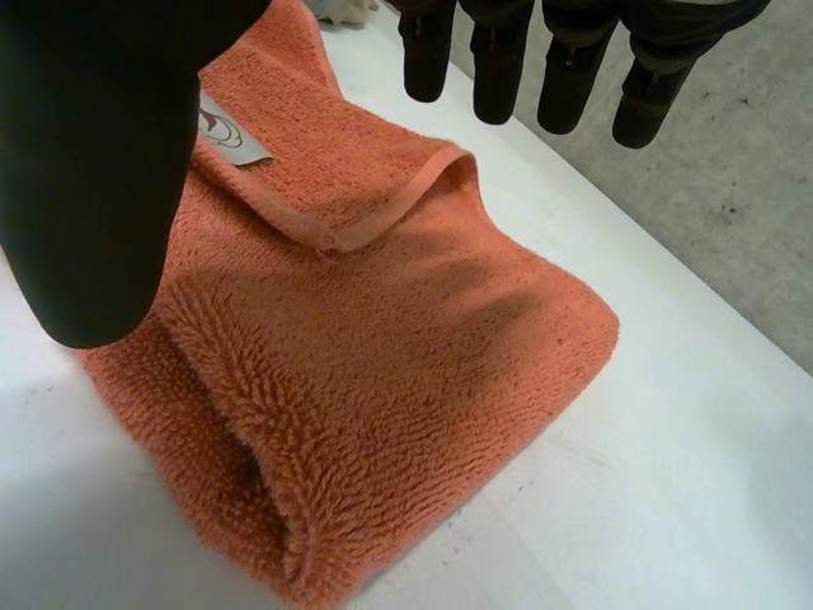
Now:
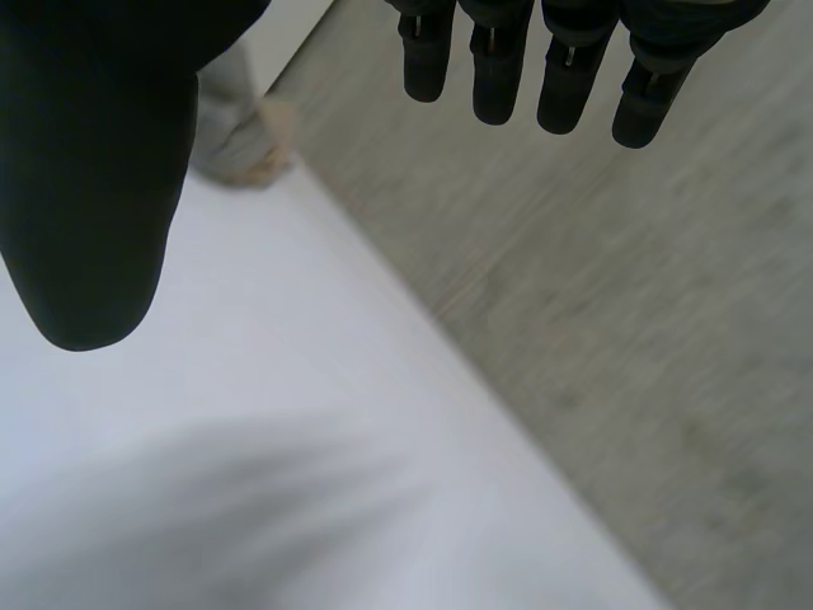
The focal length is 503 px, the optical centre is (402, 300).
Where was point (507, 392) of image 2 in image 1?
[653, 216]
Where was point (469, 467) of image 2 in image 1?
[639, 287]
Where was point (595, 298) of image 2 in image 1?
[763, 86]
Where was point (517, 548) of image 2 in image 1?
[706, 361]
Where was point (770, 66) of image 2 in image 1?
out of view
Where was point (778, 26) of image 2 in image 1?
out of view
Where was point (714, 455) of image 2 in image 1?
out of view
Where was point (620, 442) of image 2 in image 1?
[798, 251]
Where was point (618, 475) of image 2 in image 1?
[794, 287]
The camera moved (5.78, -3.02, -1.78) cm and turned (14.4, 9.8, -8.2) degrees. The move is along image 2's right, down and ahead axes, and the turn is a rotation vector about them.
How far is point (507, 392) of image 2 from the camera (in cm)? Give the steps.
Same point in image 1: (653, 216)
Lens distortion: small
With the camera's turn undone = (653, 216) rotated by (-14.4, -9.8, 8.2) degrees = (553, 373)
Shift in x = 553 − 507 = 46 px
Pixels from centre = 553 − 402 = 151 px
Depth = (focal length × move right − pixels from centre × move ahead) ÷ shift = (503 × 5.78 − 151 × (-1.78)) ÷ 46 = (2907.34 − (-268.78)) ÷ 46 = 3176.12 ÷ 46 = 69.0 cm
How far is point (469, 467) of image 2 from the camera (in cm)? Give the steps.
Same point in image 1: (639, 287)
Lens distortion: small
With the camera's turn undone = (639, 287) rotated by (-14.4, -9.8, 8.2) degrees = (537, 439)
Shift in x = 537 − 469 = 68 px
Pixels from centre = 537 − 402 = 135 px
Depth = (focal length × move right − pixels from centre × move ahead) ÷ shift = (503 × 5.78 − 135 × (-1.78)) ÷ 68 = (2907.34 − (-240.3)) ÷ 68 = 3147.64 ÷ 68 = 46.3 cm
